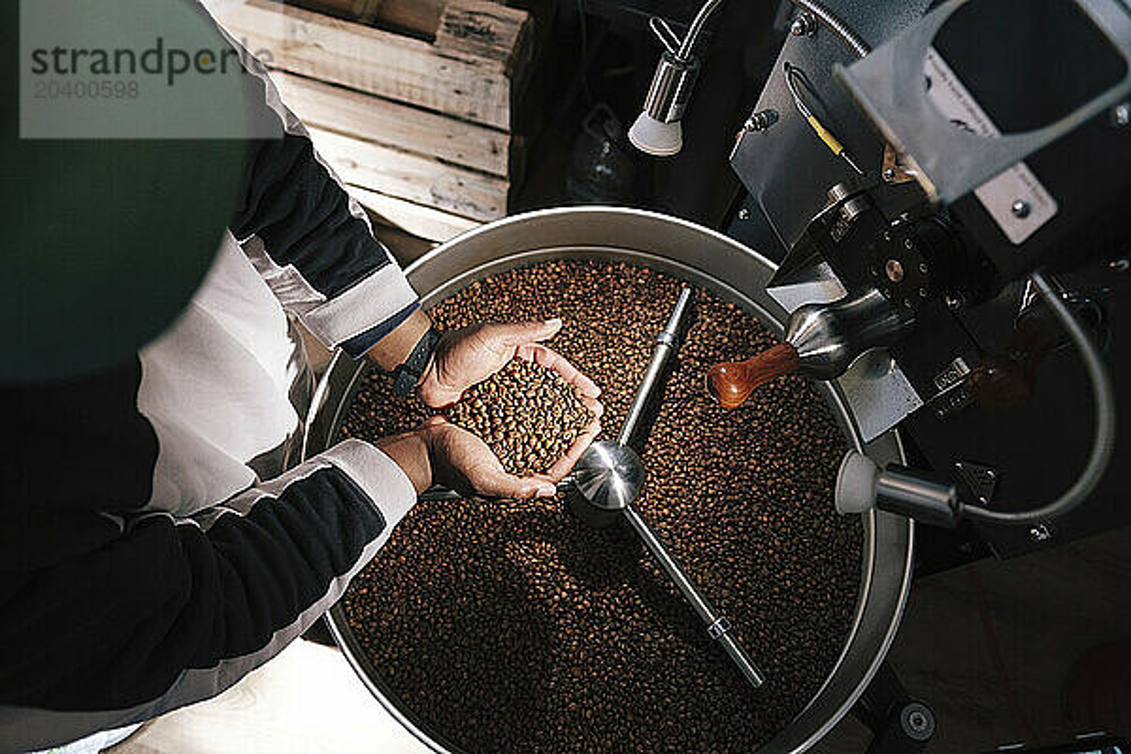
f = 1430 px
Q1. What's the pile of coffee beans located at [524, 415]'s width?
A1. About 0.14 m across.

Q2. What's your best estimate of how long the metal rod located at [696, 598] is?
A2. Approximately 0.26 m.

Q3. How far is the metal lever located at [655, 368] located from the wooden plank located at [396, 125]?
A3. It comes to 0.56 m.

